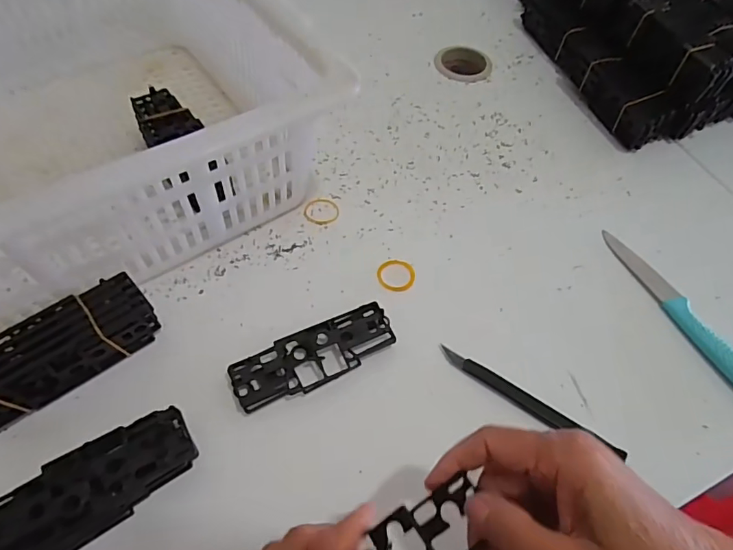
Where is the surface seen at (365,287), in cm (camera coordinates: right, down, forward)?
(0.0, 1.0, 41.2)

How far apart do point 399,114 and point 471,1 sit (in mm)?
270

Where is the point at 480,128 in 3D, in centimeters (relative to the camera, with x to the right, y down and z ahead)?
(12.6, -16.1, 52.5)

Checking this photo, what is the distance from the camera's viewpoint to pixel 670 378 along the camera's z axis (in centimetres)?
37.0

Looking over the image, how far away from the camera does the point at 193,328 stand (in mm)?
389

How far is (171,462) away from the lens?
30.3 cm

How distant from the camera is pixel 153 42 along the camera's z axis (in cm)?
57.8

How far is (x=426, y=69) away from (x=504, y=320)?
1.134ft

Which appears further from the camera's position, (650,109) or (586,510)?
(650,109)

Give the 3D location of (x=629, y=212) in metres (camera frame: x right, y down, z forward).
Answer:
(0.260, -0.061, 0.462)

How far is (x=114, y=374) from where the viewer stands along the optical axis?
14.46 inches

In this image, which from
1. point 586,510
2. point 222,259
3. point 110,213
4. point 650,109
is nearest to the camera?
point 586,510

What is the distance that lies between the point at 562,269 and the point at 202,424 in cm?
31.8

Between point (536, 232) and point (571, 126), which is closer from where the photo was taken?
point (536, 232)

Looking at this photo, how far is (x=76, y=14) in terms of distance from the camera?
21.08 inches

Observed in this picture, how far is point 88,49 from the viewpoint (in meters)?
0.557

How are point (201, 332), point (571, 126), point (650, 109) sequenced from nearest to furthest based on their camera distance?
point (201, 332) → point (650, 109) → point (571, 126)

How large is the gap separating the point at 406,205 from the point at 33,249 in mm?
291

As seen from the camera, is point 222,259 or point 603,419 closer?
point 603,419

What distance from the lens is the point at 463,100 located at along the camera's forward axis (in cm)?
55.0

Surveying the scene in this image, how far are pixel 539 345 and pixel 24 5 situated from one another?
597 mm

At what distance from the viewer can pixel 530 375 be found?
368mm

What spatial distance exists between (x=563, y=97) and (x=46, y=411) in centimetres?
58.3
